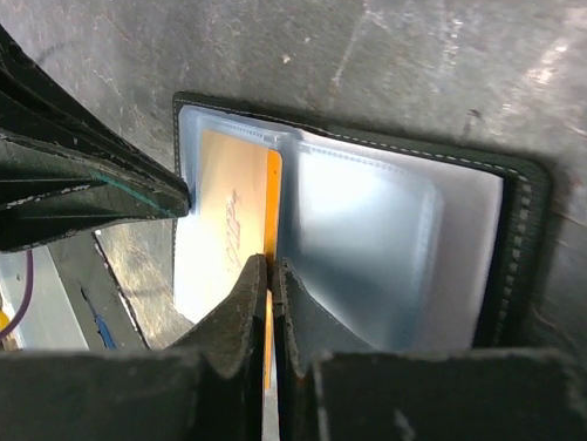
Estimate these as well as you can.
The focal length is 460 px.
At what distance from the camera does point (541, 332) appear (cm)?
Approx. 10.3 cm.
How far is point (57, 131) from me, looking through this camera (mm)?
Approx. 152 mm.
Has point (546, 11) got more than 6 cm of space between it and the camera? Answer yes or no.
Yes.
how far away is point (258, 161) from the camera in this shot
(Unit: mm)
Approx. 157 mm.
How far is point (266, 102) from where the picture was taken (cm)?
Approx. 15.7 cm.
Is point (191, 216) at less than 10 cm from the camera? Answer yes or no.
No.
